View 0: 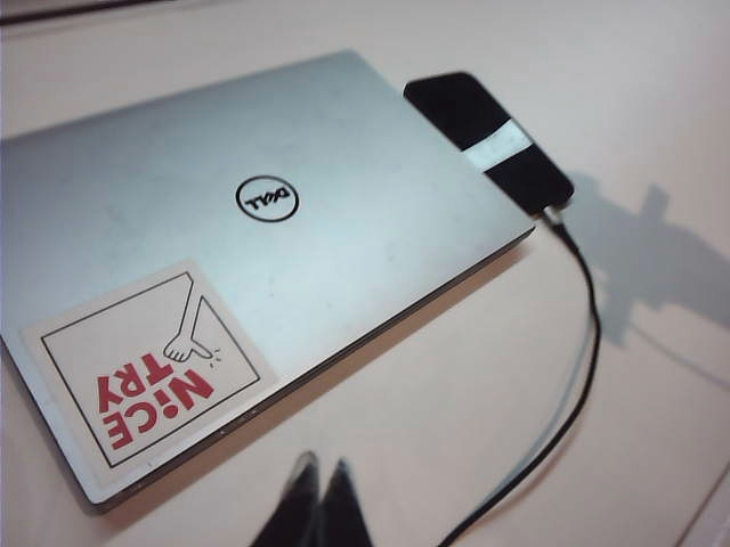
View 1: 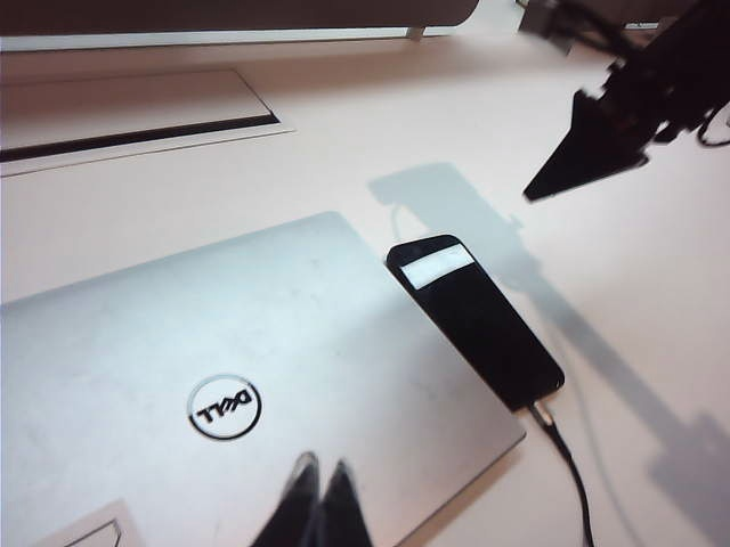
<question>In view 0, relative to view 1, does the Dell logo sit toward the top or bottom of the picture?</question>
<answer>top</answer>
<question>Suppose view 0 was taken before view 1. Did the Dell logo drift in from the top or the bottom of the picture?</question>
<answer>the top</answer>
